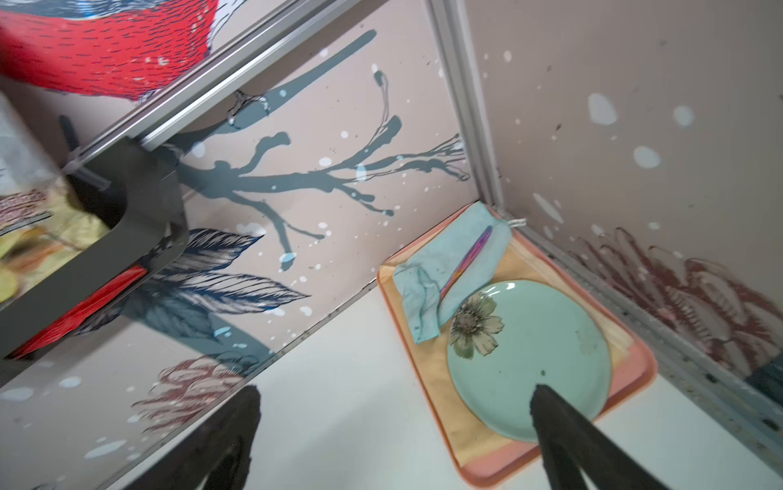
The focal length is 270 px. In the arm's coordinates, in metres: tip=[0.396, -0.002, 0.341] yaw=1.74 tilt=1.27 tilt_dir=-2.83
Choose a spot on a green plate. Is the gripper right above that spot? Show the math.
Green plate: pixel (526, 339)
Going straight down, the gripper lands at: (515, 489)
Error right in the picture: about 0.059 m
Error up in the picture: about 0.148 m
Picture right, in the arm's axes = (cos(yaw), sin(yaw)) = (cos(1.74), sin(1.74)) = (-0.168, 0.986)
Picture up, in the arm's axes = (-sin(yaw), cos(yaw)) = (-0.986, -0.168)
Move = error right * picture right + error up * picture up = 0.059 * (-0.168, 0.986) + 0.148 * (-0.986, -0.168) = (-0.156, 0.033) m
Goal = tip + move = (0.396, -0.002) + (-0.156, 0.033) = (0.240, 0.031) m
Length of the move = sqrt((-0.156)^2 + 0.033^2) = 0.159 m
Lined up (within 0.02 m)? 0.159 >= 0.02, so no
